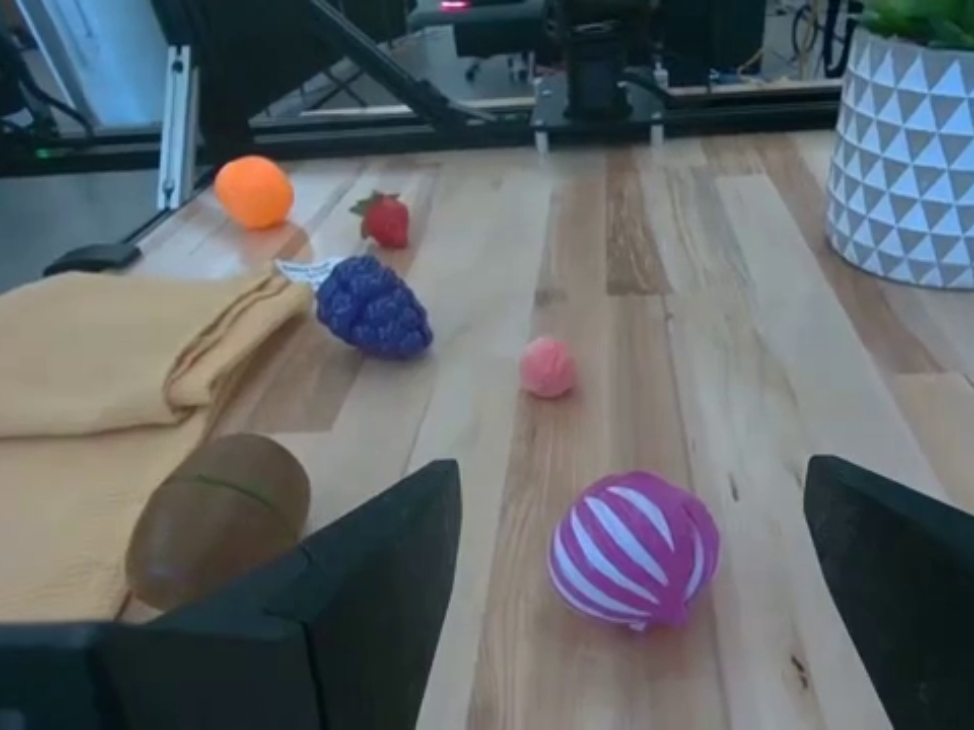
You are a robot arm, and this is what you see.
Q1. Consider two statements: the smooth brown kiwi is to the right of the striped pink ball, and the smooth brown kiwi is to the left of the striped pink ball. Which statement holds, the second claim or the first claim?
A. the second claim B. the first claim
A1. A. the second claim

Q2. If the arm picks up objects in order from the left of the image to the right, which does it grab first, the striped pink ball or the smooth brown kiwi?
A. the striped pink ball B. the smooth brown kiwi
A2. B. the smooth brown kiwi

